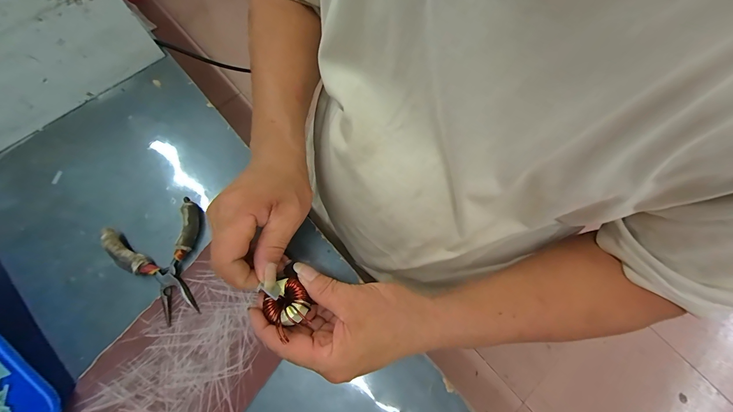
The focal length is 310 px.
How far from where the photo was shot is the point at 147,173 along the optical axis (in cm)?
35.7

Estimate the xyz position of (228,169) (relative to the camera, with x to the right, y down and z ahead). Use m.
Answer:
(-0.167, -0.044, 0.373)

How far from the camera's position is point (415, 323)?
0.818 feet

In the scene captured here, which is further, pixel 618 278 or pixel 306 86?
pixel 306 86

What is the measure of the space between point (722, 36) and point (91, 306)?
0.494 metres

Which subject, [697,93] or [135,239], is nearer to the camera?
[697,93]

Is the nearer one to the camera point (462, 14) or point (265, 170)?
point (462, 14)

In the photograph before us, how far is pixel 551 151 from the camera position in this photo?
197mm

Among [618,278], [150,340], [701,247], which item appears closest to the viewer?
[701,247]

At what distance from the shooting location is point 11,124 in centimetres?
34.5

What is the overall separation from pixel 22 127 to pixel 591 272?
615 mm

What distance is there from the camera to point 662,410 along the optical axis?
1.051m

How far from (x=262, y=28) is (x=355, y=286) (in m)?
0.278

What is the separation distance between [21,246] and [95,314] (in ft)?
0.376

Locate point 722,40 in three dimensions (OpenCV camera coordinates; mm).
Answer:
(143, -67, 124)

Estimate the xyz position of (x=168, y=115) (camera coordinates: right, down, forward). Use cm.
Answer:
(-24.5, -11.2, 38.2)

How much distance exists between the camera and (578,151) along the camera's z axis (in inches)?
7.37

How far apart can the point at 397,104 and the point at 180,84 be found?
11.91 inches

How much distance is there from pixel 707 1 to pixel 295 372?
14.23 inches

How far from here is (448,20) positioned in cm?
18.4

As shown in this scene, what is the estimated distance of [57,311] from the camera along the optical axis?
0.313 meters

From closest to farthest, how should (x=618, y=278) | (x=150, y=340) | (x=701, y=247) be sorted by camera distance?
(x=701, y=247) < (x=618, y=278) < (x=150, y=340)

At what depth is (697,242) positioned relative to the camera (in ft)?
0.702
